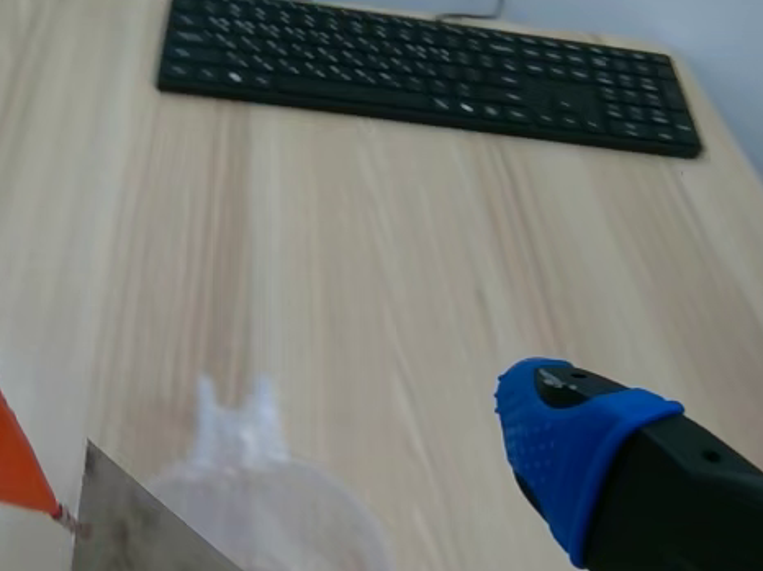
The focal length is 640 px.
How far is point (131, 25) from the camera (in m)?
0.48
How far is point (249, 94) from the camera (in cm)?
44.5
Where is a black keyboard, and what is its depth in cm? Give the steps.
Position in the image: (423, 67)
Opposite edges: (164, 38), (684, 104)
Apparent size = √((684 - 164)² + (104 - 38)²) = 524 px
True size ≈ 40.6 cm
Distance = focal length · true size / apparent size = 640 · 40.6 / 524 = 49.6 cm
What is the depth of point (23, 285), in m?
0.34
